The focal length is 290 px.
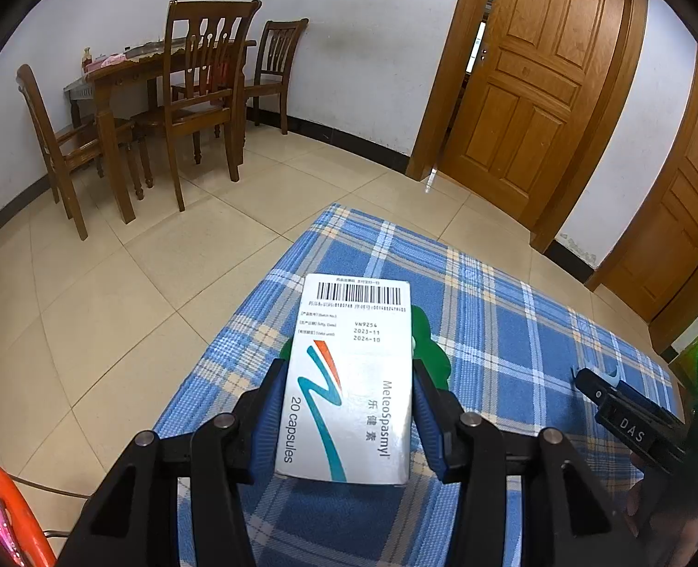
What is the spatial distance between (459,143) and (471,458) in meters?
1.974

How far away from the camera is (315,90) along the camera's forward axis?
160.3cm

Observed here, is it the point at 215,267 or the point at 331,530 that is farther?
the point at 215,267

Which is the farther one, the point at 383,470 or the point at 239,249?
the point at 239,249

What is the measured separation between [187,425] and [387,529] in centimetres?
11.7

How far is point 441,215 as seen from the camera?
55.62 inches

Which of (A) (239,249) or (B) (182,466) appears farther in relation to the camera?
(A) (239,249)

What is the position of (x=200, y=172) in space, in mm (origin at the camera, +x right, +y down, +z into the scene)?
(-840, -634, 1366)

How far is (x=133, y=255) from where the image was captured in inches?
35.01

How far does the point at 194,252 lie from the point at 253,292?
94.2 centimetres

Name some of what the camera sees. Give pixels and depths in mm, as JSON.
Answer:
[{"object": "white medicine box", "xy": [350, 380], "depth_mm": 103}, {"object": "blue plaid tablecloth", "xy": [517, 339], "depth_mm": 200}, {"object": "beige tiled floor", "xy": [123, 288], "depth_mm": 786}]

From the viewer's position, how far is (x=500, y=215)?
157.6cm

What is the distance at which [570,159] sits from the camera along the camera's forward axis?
1.143 meters

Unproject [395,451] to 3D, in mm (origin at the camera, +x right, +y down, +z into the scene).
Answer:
(17, 59, 87)

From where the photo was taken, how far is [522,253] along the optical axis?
4.413 ft

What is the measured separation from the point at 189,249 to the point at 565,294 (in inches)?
70.16

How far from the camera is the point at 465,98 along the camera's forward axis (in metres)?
1.426

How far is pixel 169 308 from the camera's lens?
0.780 meters
